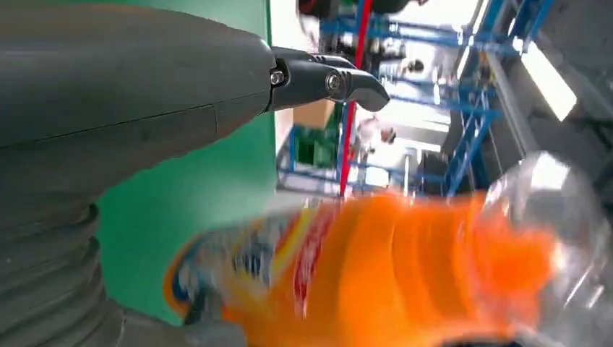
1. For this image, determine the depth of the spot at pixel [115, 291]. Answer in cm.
36.7 cm.
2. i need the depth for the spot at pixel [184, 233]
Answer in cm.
50.8 cm.
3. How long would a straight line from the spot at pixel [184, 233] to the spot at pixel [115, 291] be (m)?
0.149 m.
